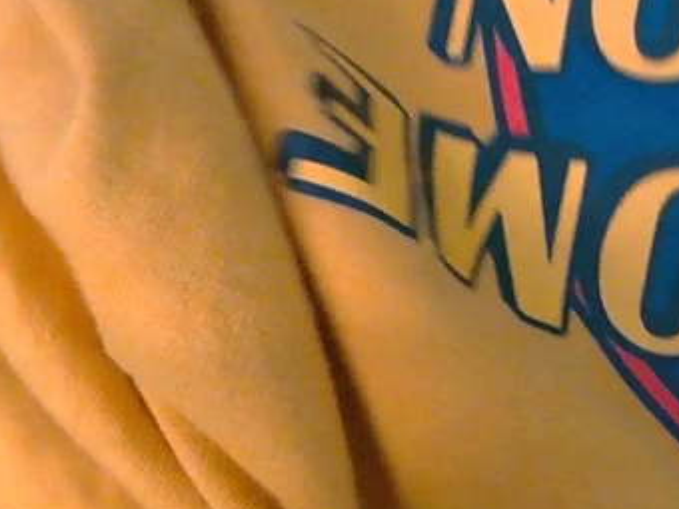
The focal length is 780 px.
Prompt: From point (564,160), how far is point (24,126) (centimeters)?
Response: My estimate is 6.2cm.

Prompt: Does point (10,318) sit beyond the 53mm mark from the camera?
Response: yes

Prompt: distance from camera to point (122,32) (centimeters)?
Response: It's roughly 8.8cm from the lens.

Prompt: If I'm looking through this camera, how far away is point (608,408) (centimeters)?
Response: The camera is 8.8cm from point (608,408).

